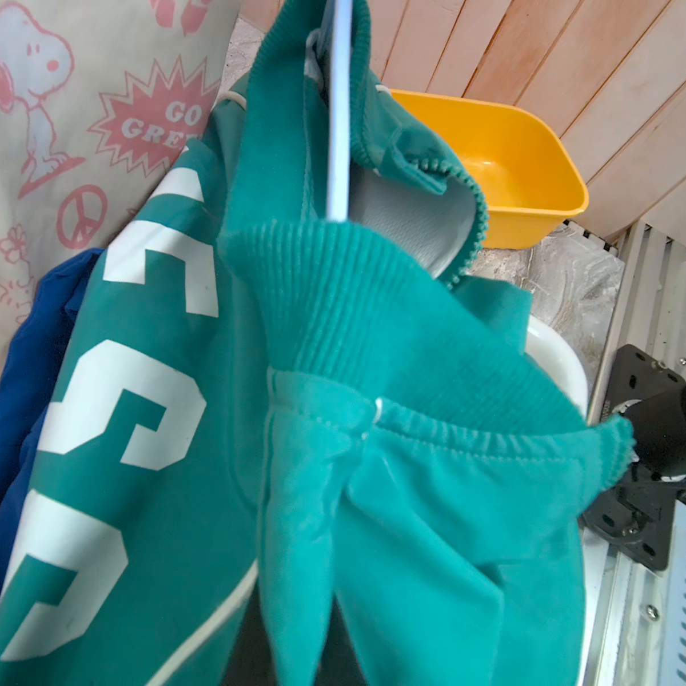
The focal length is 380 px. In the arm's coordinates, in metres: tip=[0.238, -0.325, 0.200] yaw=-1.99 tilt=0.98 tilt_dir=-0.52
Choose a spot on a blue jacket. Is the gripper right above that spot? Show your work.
Blue jacket: at (19, 429)
Spot straight below the gripper: (247, 574)
Offset right in the image ≈ -0.105 m
Offset up in the image ≈ 0.049 m
Image right, in the arm's axes = (cos(yaw), sin(yaw)) = (cos(-1.99), sin(-1.99)) = (-0.407, -0.913)
Image up, in the arm's axes = (-sin(yaw), cos(yaw)) = (0.913, -0.407)
Move = offset right · image right + offset up · image up = -0.105 · (-0.407, -0.913) + 0.049 · (0.913, -0.407) = (0.087, 0.076) m
Goal = tip + move = (0.238, -0.325) + (0.087, 0.076) = (0.325, -0.249) m
Distance to move = √(0.087² + 0.076²) = 0.116 m
Lined up (within 0.02 m)? 0.116 ≥ 0.02, so no
